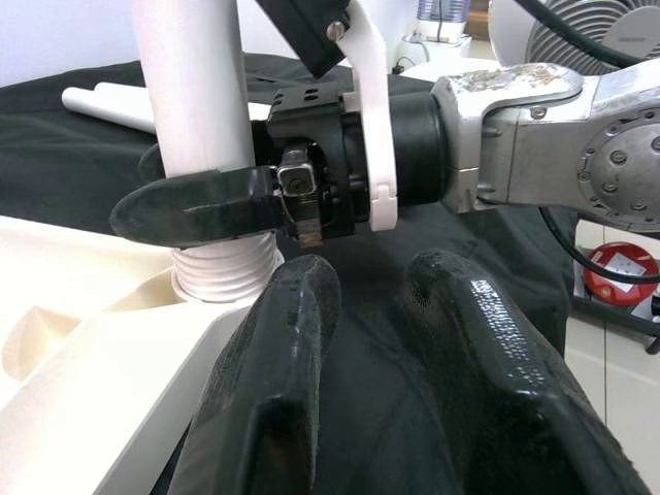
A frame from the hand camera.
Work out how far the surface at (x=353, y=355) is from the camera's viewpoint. About 209 millimeters from the camera.
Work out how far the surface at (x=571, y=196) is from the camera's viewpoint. About 174 millimeters from the camera.
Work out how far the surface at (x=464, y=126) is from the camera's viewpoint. About 163 millimeters from the camera.
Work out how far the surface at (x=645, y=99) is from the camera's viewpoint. About 149 millimeters from the camera.
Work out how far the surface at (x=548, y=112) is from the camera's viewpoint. About 161 millimeters from the camera.
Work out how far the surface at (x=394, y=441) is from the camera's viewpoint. About 177 millimeters from the camera.
